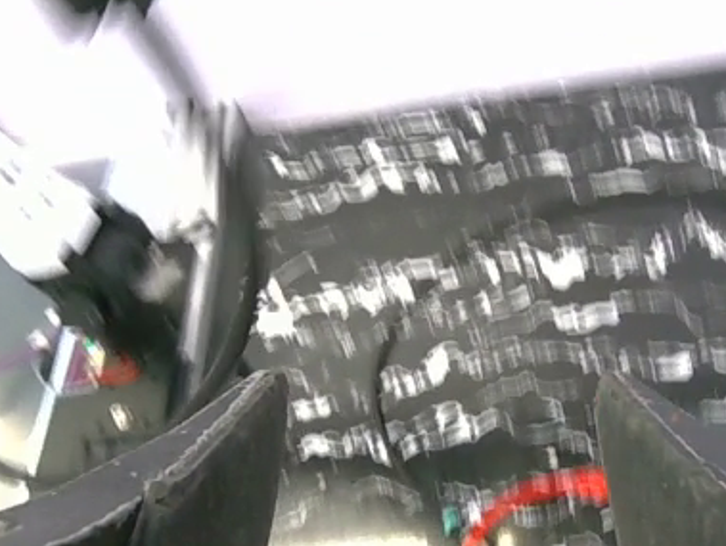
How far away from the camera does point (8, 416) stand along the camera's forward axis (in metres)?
0.693

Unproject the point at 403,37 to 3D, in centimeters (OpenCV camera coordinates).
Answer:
(4.4, -24.8, 79.6)

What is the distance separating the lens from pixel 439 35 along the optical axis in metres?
0.790

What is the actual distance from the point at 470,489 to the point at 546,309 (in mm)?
168

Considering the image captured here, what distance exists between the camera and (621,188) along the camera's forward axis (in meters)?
0.679

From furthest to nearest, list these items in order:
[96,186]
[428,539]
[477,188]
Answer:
[96,186] → [477,188] → [428,539]

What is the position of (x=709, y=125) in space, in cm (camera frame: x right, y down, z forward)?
(33.7, -14.4, 69.8)

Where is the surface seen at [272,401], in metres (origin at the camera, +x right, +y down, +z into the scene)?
(-0.016, 0.023, 0.136)

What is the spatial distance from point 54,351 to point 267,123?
335mm

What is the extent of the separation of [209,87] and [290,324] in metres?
0.335

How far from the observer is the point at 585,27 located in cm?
76.7

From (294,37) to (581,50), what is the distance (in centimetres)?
30.7

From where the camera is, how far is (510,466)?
54.9cm

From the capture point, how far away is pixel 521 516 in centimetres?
52.4

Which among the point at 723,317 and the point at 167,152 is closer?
the point at 723,317

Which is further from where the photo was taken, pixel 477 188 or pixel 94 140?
pixel 94 140

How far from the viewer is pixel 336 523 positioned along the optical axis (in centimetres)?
55.7

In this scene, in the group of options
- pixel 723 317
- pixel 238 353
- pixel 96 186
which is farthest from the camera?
pixel 96 186

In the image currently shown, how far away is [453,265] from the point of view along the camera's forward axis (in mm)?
672

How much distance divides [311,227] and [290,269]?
0.051 m

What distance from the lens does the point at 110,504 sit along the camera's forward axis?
0.280 feet

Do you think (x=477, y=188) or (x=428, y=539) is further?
(x=477, y=188)

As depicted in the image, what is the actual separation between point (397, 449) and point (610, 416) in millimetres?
462
